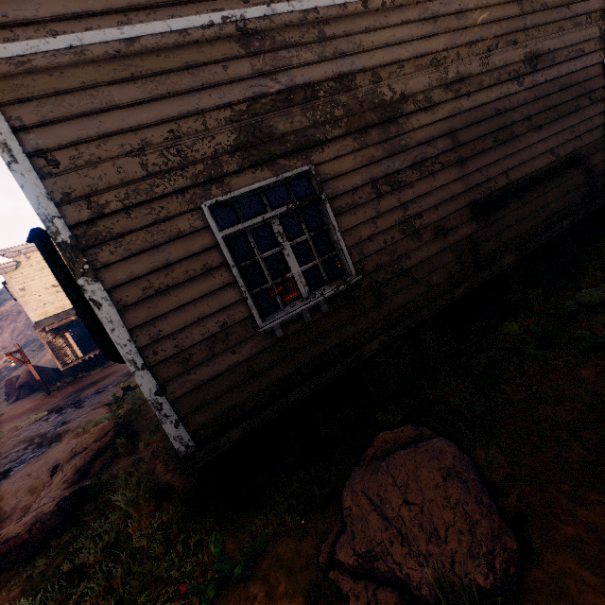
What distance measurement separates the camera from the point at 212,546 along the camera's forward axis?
9.72 ft

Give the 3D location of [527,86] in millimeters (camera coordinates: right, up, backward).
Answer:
(3685, 3545, -4965)

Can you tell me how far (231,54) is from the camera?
3215 millimetres

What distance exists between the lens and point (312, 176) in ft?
11.9

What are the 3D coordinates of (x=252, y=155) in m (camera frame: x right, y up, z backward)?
(-0.55, 1.63, -3.36)

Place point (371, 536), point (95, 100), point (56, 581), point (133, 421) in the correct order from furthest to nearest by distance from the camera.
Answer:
point (133, 421), point (56, 581), point (95, 100), point (371, 536)

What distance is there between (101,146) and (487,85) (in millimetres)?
5371

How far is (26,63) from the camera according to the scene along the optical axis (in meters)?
2.60

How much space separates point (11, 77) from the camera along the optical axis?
2574 mm

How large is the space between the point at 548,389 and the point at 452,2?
537 cm

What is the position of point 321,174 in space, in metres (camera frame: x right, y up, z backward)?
(0.24, 1.56, -3.68)

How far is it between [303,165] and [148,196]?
1.74 meters

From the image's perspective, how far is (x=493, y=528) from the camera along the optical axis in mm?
2188

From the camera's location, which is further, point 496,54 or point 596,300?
point 496,54

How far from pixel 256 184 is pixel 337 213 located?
3.47 ft

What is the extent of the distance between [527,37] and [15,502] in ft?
42.3

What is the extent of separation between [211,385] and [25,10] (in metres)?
3.73

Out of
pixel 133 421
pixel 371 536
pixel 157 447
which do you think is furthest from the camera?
pixel 133 421

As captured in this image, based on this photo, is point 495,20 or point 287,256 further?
point 495,20

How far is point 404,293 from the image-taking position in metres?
4.25

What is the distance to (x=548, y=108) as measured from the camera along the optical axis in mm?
5191

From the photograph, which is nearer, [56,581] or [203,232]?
[203,232]

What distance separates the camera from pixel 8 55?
2.54 meters
